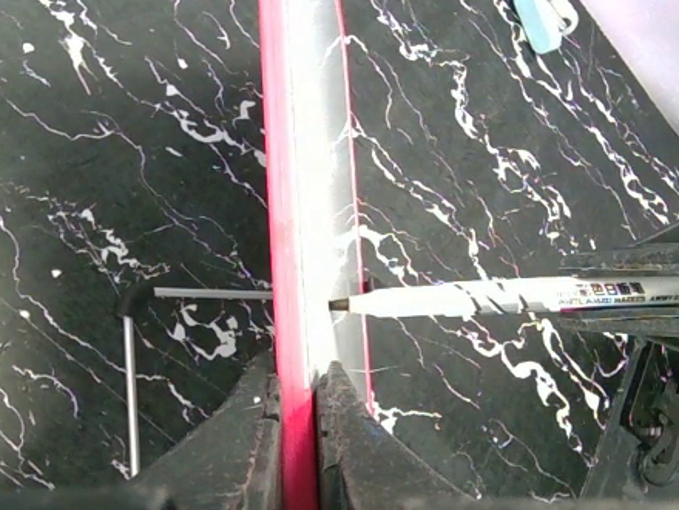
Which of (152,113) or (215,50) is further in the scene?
(215,50)

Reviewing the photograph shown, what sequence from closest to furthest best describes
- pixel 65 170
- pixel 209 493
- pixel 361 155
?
1. pixel 209 493
2. pixel 65 170
3. pixel 361 155

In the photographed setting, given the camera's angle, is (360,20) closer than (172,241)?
No

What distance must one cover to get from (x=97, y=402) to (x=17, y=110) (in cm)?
16.0

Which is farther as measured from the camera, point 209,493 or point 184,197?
point 184,197

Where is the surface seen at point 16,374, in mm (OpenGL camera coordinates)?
(-160, -59, -319)

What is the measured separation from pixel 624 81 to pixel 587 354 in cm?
30.7

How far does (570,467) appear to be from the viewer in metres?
0.534

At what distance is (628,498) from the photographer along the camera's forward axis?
567 mm

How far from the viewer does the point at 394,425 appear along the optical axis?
44.4 cm

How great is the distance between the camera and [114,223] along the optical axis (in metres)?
0.366

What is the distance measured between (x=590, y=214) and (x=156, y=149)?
410 mm

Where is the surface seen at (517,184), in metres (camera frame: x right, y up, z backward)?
(0.150, 0.058, -0.574)

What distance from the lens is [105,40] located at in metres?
0.388

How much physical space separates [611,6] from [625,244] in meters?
0.246

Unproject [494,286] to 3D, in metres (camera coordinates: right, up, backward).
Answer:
(0.045, -0.010, -0.198)

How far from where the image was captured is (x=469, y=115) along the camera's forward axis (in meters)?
0.558

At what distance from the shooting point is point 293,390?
4.82 inches

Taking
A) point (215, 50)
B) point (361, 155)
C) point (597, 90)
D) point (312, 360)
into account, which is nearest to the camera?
point (312, 360)

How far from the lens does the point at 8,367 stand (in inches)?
12.54

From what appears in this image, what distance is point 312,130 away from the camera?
0.497 feet

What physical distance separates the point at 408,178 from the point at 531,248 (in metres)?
0.136

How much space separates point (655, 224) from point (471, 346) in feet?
0.996
